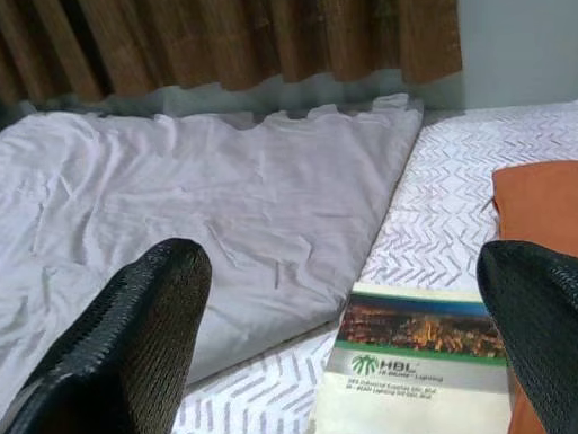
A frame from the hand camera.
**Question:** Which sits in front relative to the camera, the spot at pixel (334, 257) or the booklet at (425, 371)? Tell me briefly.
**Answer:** That's the booklet at (425, 371).

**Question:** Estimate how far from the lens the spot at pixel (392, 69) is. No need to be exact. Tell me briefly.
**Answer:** The spot at pixel (392, 69) sits about 1049 millimetres away.

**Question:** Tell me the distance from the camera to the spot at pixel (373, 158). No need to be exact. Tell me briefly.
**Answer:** The camera is 840 millimetres from the spot at pixel (373, 158).

